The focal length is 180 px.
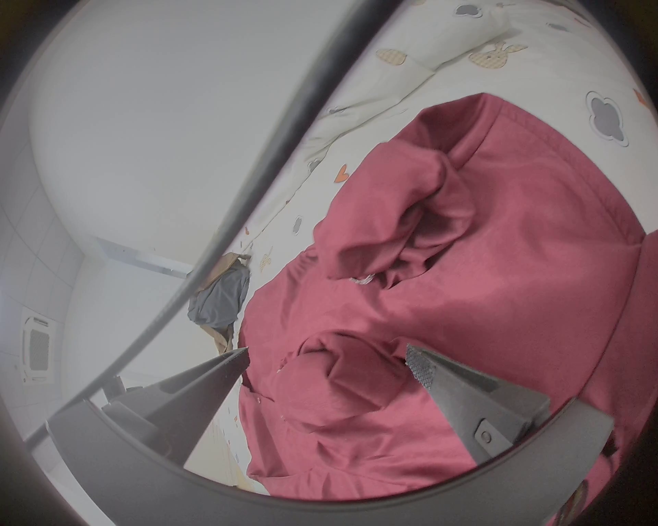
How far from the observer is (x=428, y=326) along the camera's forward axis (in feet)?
0.366

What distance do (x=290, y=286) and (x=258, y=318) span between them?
0.558ft

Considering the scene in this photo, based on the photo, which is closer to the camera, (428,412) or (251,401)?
(428,412)

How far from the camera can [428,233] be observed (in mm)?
114

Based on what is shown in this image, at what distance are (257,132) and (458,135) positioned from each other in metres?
0.955

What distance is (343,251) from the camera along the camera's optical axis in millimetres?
117

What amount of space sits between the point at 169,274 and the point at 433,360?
3.842 m

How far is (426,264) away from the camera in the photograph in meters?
0.124

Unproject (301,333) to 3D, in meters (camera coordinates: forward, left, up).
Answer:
(0.246, 0.039, -0.101)

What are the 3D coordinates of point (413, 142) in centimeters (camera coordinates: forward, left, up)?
(10.0, -5.8, 8.3)

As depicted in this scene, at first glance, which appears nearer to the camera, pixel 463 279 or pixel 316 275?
pixel 463 279

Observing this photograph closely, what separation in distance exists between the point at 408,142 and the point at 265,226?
0.590 metres

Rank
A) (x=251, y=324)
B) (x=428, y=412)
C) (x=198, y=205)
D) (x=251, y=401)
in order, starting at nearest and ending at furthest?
(x=428, y=412), (x=251, y=401), (x=251, y=324), (x=198, y=205)

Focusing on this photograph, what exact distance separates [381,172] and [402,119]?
0.185m

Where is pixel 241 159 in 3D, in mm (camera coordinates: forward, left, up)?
(856, 489, 588)

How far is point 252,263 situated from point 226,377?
616mm

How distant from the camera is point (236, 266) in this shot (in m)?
0.648

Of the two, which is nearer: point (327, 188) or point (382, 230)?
point (382, 230)

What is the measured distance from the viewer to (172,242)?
150.5cm

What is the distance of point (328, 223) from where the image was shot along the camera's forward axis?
13.3 cm

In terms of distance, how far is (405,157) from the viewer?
0.085 meters

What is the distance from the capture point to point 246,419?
0.321m

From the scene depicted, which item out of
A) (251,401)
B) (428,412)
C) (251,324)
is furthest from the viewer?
(251,324)
